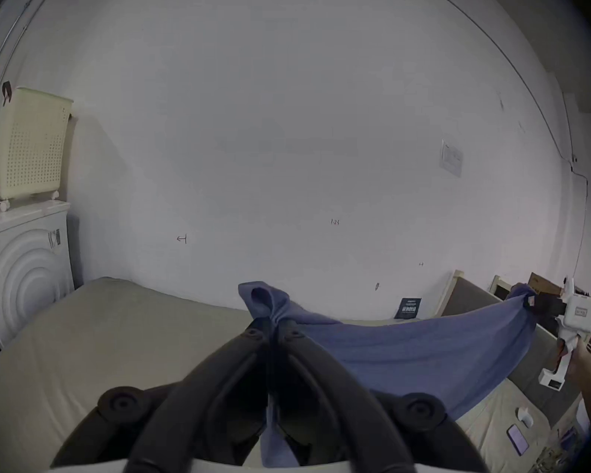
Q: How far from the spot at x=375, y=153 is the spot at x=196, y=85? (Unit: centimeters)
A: 85.4 cm
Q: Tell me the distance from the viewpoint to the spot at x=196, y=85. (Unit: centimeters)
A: 68.4 cm
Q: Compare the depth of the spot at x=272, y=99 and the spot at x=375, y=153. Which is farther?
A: The spot at x=375, y=153
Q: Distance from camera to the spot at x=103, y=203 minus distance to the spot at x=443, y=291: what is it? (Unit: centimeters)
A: -44.7 cm
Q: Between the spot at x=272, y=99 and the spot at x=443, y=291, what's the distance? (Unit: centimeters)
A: 147.5 cm
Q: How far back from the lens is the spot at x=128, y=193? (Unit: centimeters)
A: 72.9 cm
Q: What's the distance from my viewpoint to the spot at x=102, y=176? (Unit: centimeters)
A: 68.0 cm
